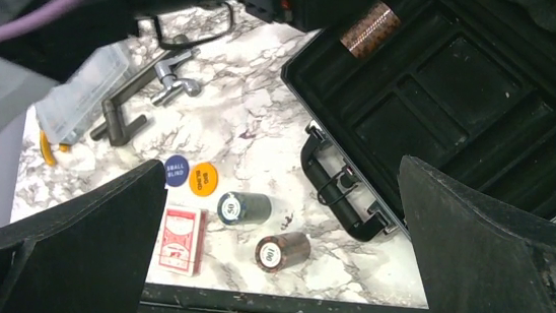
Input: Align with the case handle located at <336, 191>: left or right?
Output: right
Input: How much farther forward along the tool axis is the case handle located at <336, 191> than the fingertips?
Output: 156 mm
